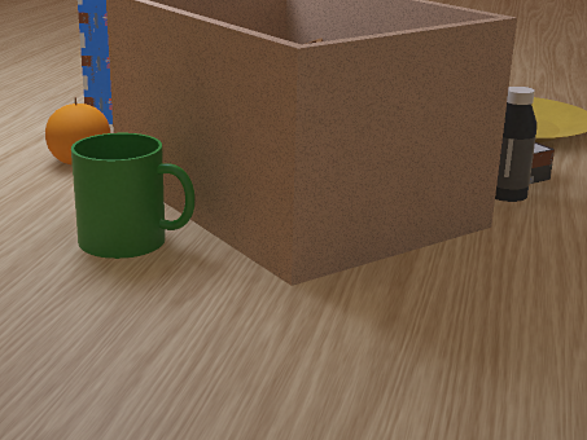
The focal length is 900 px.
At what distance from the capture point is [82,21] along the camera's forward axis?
1250 millimetres

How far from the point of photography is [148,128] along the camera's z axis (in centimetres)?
101.6

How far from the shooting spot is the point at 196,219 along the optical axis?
0.965 meters

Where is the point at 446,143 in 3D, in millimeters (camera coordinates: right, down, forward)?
(148, -75, 893)

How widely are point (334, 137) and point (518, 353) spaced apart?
241 mm

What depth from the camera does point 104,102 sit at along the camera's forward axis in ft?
4.235

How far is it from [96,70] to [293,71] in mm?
590

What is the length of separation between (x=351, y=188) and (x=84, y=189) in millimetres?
256

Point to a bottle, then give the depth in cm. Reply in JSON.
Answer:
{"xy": [517, 145], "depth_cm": 102.3}

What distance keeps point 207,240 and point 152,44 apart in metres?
0.223

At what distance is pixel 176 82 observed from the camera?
937 mm

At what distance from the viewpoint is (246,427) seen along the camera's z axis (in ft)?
2.063

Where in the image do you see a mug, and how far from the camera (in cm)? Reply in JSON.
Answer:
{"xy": [123, 194], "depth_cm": 85.5}

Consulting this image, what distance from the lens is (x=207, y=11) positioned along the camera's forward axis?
3.640 ft

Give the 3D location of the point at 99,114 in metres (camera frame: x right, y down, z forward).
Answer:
(-0.243, -0.132, 1.114)

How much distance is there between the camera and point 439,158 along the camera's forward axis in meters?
0.895
